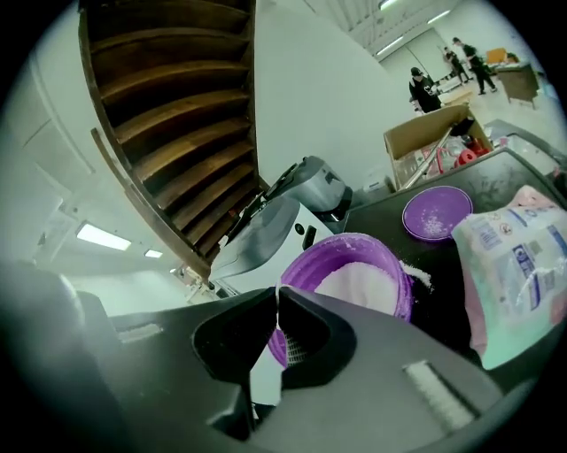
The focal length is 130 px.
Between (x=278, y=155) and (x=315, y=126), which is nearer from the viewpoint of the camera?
(x=315, y=126)

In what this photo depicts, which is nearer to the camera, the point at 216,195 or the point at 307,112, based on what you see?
the point at 307,112

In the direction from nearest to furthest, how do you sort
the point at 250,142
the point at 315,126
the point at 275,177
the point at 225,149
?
the point at 315,126, the point at 225,149, the point at 250,142, the point at 275,177

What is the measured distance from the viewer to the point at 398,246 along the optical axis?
0.782ft

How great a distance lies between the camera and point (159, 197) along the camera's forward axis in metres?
0.82

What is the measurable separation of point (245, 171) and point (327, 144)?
0.99 metres

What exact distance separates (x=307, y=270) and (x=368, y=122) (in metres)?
1.37

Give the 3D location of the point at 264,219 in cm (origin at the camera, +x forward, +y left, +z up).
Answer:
(48.4, 6.3, 1.3)

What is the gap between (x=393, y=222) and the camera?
0.945 ft

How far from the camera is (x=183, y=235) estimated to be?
1.09m

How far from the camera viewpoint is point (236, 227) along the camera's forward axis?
1.874 ft

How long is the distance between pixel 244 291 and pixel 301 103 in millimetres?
1473

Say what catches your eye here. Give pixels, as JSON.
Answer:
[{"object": "purple lid", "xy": [436, 213]}, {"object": "detergent bag", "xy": [517, 264]}]

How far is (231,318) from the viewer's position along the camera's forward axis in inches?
2.39

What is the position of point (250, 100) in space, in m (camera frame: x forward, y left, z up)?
(1.024, 0.310, 1.212)

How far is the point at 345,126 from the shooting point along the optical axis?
0.98m

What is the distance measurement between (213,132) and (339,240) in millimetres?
1303

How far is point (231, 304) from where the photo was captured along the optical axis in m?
0.07
